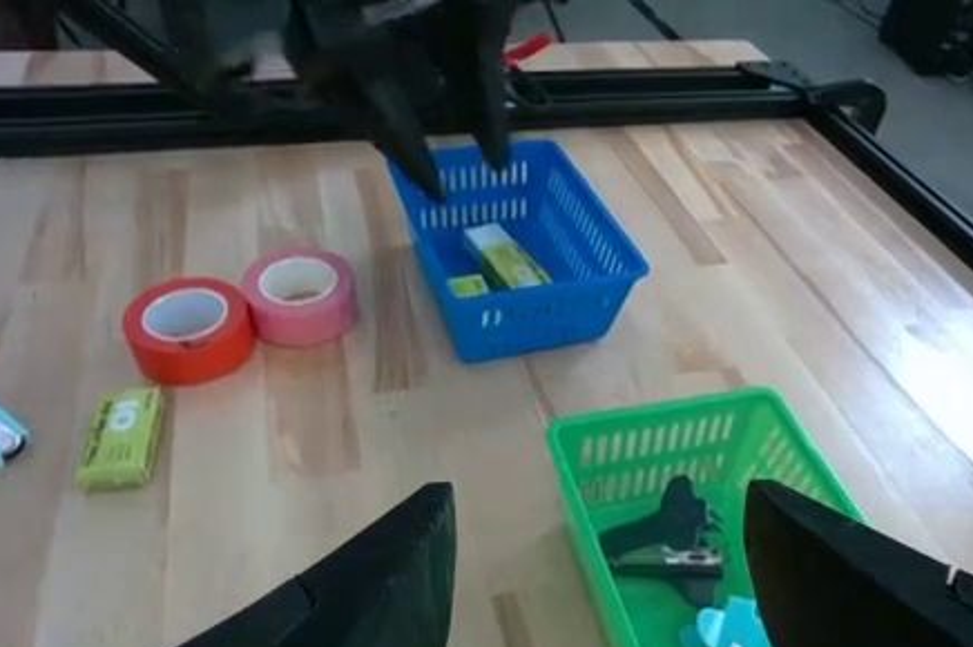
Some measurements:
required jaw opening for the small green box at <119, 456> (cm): 3.1
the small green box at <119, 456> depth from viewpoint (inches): 12.9
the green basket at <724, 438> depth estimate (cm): 34.7
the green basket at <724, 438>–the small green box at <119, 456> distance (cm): 27.9
